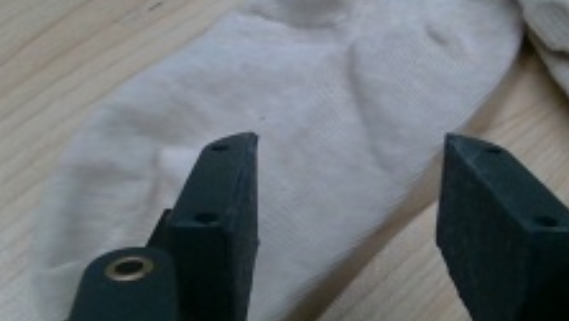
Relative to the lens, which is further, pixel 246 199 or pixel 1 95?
pixel 1 95

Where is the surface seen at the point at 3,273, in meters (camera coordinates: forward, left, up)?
(0.143, 0.071, -0.029)

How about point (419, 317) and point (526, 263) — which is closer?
point (526, 263)

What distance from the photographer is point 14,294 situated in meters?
0.139

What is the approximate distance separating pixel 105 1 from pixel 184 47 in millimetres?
39

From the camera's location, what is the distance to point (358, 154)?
0.148m

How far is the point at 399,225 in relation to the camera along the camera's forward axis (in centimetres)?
14.4

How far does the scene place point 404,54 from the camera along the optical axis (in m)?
0.165

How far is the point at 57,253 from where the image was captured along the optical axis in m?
0.131

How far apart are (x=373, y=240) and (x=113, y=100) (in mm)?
80

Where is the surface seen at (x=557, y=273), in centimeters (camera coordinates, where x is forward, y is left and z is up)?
(7.2, -3.6, -1.5)

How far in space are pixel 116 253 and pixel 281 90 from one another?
3.83 inches

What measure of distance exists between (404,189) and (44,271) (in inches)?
3.55

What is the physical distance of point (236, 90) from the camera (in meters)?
0.162

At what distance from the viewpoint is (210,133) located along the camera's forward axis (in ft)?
0.513

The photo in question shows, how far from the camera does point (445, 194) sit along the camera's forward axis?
10.2 cm

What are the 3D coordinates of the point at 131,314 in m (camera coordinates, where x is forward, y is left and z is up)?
(0.062, 0.017, -0.017)

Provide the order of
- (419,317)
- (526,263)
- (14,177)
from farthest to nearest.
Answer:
(14,177), (419,317), (526,263)

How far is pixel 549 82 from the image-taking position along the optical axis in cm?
16.5

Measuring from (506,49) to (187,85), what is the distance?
0.097 m

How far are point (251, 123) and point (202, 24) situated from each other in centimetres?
4.9

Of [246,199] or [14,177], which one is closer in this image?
[246,199]

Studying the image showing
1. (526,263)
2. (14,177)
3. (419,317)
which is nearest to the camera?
(526,263)
